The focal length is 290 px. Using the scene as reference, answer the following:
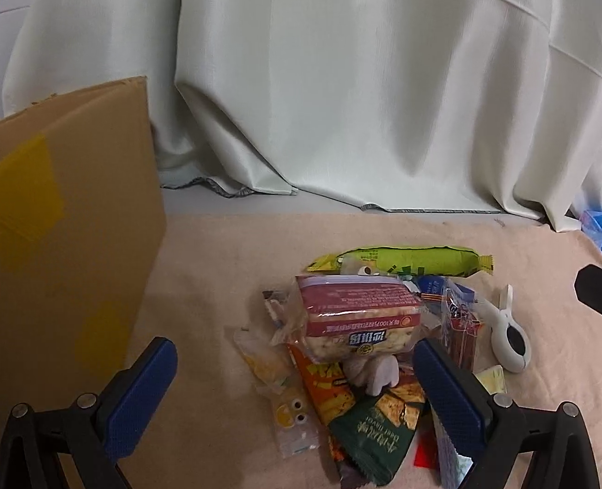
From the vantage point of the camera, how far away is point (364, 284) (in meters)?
0.162

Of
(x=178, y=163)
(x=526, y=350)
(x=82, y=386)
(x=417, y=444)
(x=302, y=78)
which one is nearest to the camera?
(x=82, y=386)

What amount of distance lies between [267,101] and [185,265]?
18.2cm

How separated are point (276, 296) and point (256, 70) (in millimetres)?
210

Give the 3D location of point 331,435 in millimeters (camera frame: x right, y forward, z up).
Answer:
(17, 131, -106)

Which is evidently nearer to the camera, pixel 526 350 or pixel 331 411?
pixel 331 411

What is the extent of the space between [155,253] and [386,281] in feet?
0.673

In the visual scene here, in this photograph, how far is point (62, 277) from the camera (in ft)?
0.335

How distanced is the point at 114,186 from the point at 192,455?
0.176 metres

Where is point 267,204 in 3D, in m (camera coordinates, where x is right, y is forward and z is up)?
(-0.038, 0.321, 0.046)

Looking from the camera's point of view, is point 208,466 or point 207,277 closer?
point 208,466

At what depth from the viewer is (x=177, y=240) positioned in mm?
266

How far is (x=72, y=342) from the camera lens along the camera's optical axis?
0.349 feet

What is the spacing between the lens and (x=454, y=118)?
0.301m

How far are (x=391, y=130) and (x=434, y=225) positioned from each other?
0.131 m

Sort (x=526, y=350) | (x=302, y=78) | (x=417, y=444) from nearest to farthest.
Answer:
(x=417, y=444) → (x=526, y=350) → (x=302, y=78)

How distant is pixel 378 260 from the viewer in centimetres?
21.4

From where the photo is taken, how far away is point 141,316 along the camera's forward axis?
0.645 ft

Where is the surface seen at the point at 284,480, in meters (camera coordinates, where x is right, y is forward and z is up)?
(-0.009, 0.122, -0.136)

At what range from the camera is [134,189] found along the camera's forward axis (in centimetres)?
18.5

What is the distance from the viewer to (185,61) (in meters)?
0.197

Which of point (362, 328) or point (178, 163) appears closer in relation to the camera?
point (362, 328)

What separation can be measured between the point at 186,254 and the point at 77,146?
160mm
